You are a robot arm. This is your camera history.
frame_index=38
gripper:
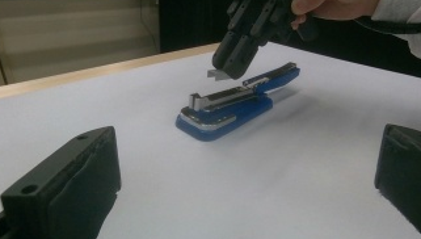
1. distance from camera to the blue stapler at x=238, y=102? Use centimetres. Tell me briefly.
It's 34.5 cm away.
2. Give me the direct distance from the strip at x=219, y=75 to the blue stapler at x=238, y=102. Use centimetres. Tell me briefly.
Just about 6.0 cm.
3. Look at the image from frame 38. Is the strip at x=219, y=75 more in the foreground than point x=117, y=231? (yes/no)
no
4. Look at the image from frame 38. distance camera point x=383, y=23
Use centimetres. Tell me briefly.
Somewhere near 30.7 cm.
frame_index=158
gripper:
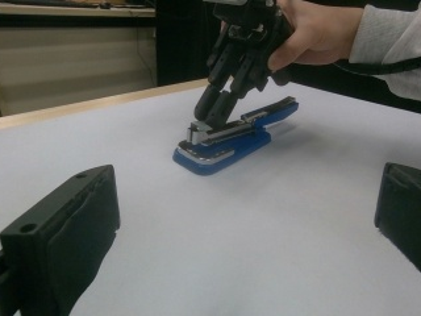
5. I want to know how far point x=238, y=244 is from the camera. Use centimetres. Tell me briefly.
It's roughly 22.1 cm from the lens.
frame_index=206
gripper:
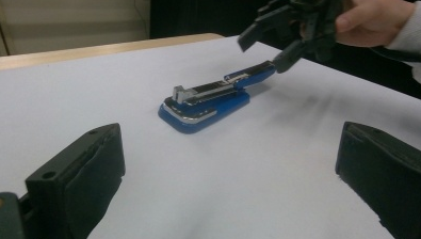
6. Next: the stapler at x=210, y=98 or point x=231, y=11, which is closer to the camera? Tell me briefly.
the stapler at x=210, y=98
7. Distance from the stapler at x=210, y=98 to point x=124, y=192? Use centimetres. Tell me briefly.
About 14.6 cm apart.
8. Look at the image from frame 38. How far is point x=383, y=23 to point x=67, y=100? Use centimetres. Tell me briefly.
About 38.5 cm apart.
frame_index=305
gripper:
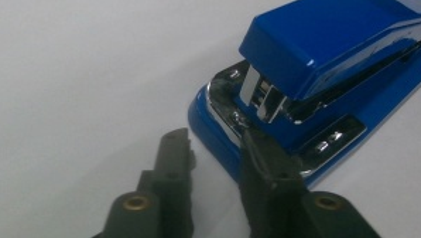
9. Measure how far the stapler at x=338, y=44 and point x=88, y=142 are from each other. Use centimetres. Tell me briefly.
Straight line: 9.0 cm.
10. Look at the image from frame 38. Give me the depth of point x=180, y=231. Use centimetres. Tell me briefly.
Around 20.0 cm.
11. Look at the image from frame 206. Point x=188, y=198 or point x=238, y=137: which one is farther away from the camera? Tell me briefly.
That's point x=238, y=137.
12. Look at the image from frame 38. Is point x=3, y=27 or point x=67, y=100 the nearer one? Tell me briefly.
That's point x=67, y=100.
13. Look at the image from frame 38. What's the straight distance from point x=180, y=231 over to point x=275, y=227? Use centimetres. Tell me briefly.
That's roughly 6.9 cm.
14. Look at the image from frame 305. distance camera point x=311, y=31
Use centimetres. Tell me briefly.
Roughly 8.6 cm.
